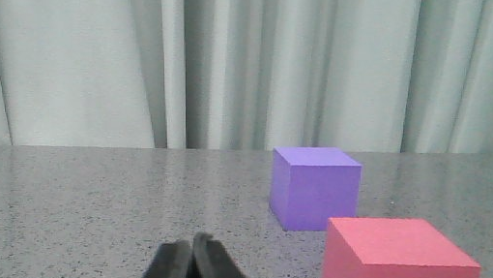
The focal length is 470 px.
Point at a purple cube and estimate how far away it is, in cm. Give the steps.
Location: (316, 179)
Edges: (271, 188), (358, 188)
Span in the image = 358 − 271 = 87 px
True span ≈ 7.9 cm
Distance = focal length × true span / span in the image = 470 × 7.9 / 87 = 42.7 cm
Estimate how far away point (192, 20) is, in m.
0.641
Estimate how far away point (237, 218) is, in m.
0.435
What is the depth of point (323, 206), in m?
0.407
